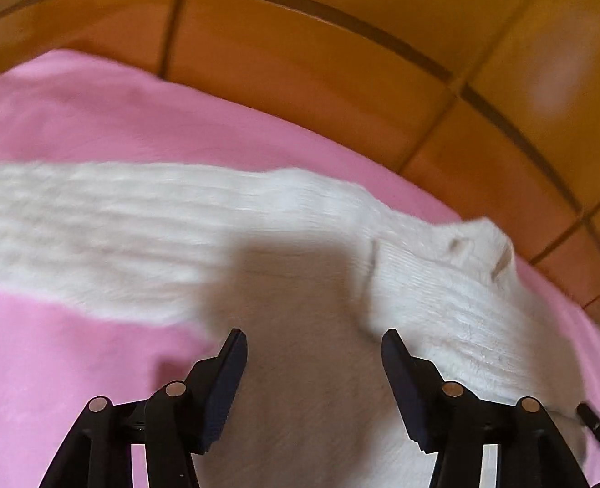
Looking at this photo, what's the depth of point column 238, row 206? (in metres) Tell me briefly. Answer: Roughly 0.191 metres from the viewpoint.
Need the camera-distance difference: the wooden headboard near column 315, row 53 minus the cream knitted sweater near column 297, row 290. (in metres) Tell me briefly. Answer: Around 0.128 metres, I think.
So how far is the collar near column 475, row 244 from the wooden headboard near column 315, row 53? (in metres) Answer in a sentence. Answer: That's roughly 0.297 metres.
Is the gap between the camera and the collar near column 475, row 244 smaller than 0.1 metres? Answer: no
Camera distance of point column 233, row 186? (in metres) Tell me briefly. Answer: 0.199 metres from the camera.
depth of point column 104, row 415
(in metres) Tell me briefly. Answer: Maybe 0.062 metres.
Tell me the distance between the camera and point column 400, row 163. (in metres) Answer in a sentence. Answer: It's roughly 0.384 metres from the lens.
